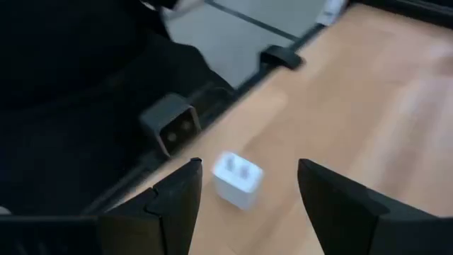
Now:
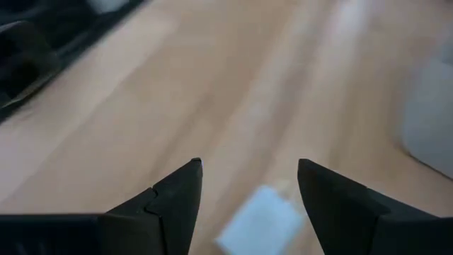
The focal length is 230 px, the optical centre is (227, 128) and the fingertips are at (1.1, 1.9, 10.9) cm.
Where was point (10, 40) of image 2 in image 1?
[180, 119]
